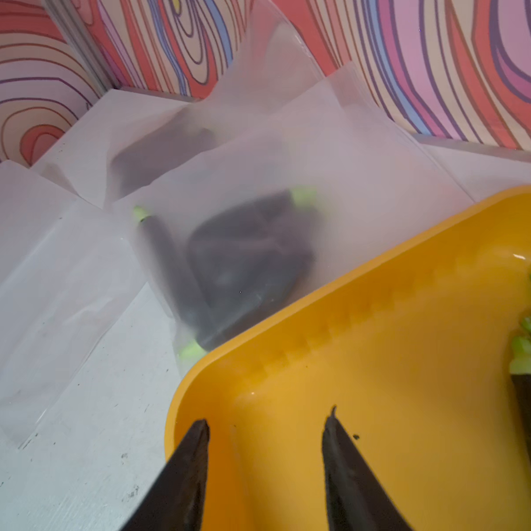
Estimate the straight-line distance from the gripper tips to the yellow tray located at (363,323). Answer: Approximately 20.0 cm.
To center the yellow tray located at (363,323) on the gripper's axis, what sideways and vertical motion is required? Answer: Right: 8.7 cm / down: 8.0 cm.
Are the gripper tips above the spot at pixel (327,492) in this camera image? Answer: Yes.
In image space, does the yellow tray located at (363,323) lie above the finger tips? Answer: Yes.
